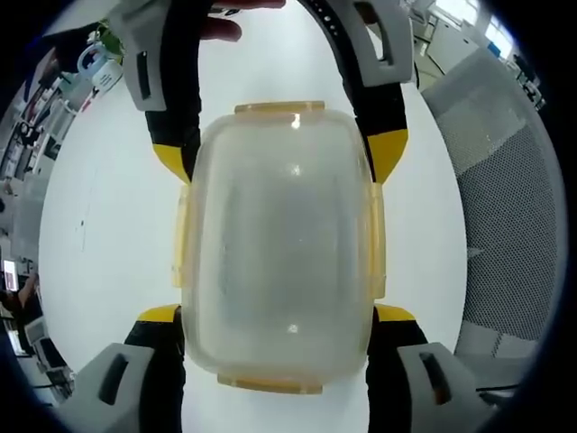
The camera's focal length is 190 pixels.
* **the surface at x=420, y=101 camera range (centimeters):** 19.1
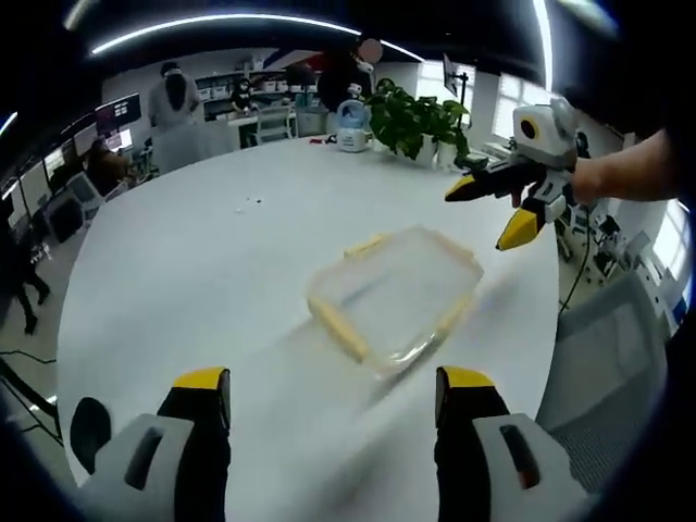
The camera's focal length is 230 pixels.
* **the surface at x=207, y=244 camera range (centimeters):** 34.4
